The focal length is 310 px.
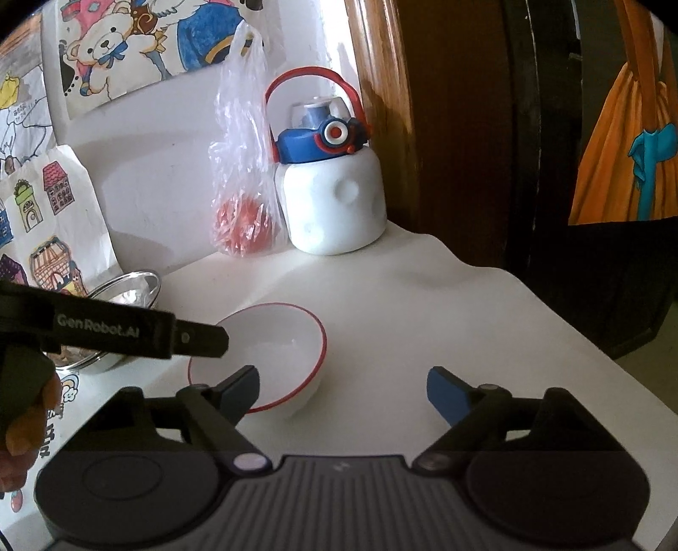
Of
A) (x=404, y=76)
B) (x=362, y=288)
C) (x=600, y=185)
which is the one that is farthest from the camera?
(x=600, y=185)

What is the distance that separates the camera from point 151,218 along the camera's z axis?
327mm

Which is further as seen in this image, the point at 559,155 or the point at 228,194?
the point at 559,155

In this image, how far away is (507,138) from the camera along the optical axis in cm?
39.3

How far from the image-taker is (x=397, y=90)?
11.27 inches

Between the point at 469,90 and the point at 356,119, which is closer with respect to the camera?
the point at 356,119

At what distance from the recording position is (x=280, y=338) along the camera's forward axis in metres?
0.191

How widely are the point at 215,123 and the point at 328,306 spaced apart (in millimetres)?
274

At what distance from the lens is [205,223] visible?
0.369m

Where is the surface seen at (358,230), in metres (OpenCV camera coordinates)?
(0.015, -0.063, 0.304)

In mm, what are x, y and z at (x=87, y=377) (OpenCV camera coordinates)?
(-244, 79, 219)

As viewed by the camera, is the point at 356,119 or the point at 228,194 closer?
the point at 356,119

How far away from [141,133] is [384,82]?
285 millimetres

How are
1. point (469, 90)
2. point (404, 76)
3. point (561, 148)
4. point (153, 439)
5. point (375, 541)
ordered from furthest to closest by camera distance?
point (561, 148), point (469, 90), point (404, 76), point (153, 439), point (375, 541)

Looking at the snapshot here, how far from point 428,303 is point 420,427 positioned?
96mm

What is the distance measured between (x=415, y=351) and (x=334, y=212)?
164 millimetres

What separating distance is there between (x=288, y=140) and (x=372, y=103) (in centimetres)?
12.6

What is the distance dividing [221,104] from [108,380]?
0.941ft

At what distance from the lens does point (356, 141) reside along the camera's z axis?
27.1cm

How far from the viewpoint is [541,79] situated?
1.070 ft

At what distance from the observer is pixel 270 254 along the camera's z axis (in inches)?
13.08

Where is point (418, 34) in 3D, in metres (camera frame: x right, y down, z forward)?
(0.084, -0.290, 0.253)

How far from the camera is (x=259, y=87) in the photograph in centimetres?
25.1
